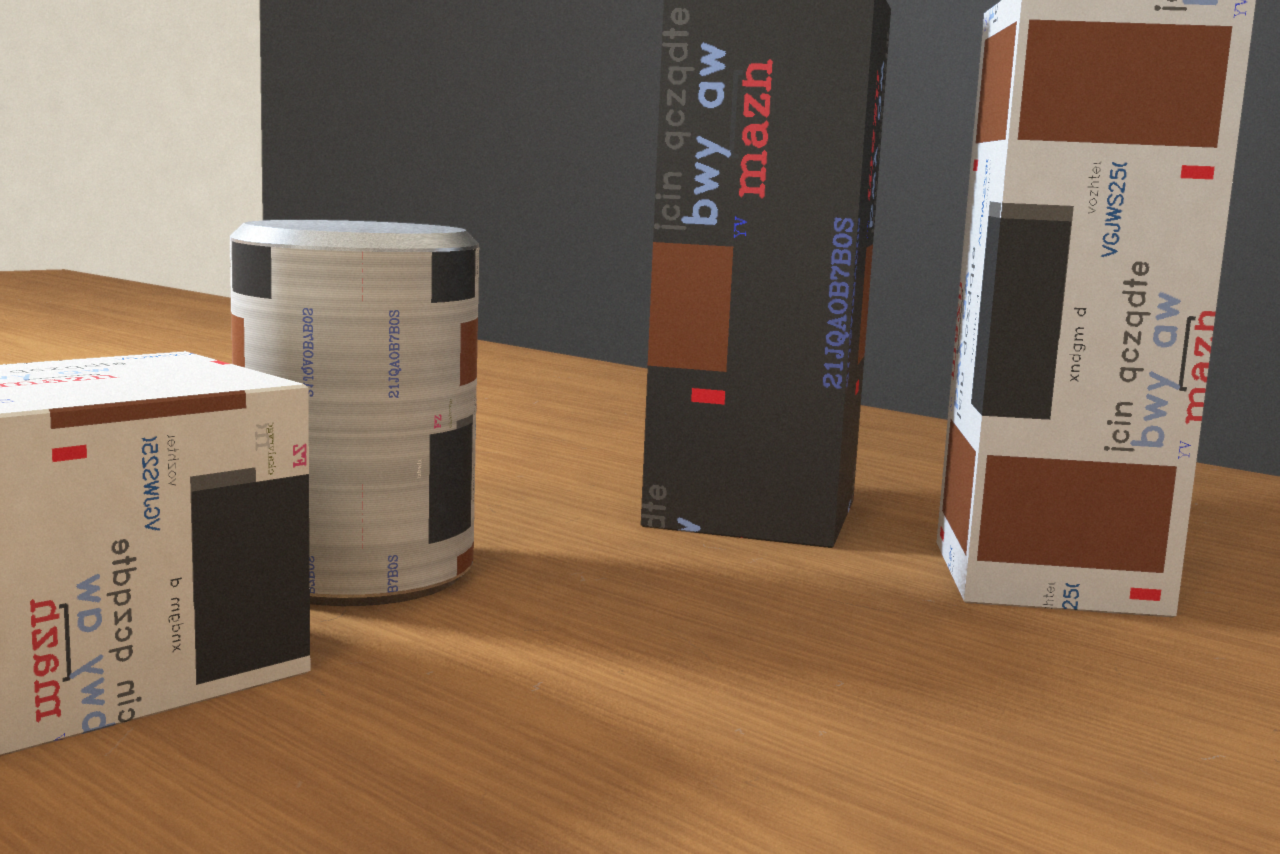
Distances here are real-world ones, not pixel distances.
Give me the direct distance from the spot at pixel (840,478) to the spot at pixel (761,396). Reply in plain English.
~4.2 cm

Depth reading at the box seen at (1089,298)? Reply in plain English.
Approximately 39.3 cm.

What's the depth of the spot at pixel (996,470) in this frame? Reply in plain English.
Roughly 40.5 cm.

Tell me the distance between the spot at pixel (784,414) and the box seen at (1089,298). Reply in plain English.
Close to 11.5 cm.

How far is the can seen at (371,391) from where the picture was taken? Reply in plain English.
Roughly 37.2 cm.

